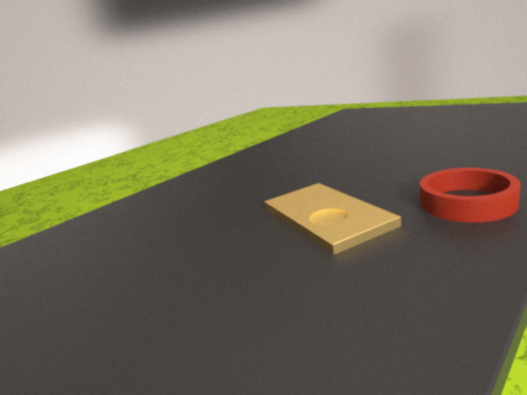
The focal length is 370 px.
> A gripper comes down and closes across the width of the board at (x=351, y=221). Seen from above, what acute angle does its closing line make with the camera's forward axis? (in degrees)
approximately 65°
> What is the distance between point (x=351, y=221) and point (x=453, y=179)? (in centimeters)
approximately 14.7 cm
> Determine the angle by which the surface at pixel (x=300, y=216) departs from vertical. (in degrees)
approximately 89°
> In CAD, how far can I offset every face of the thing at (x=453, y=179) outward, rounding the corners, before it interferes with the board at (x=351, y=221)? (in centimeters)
approximately 4.0 cm
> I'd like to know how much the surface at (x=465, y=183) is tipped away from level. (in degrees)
approximately 90°
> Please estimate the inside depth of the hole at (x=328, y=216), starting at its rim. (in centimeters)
approximately 0.3 cm
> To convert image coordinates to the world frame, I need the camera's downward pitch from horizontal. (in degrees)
approximately 21°
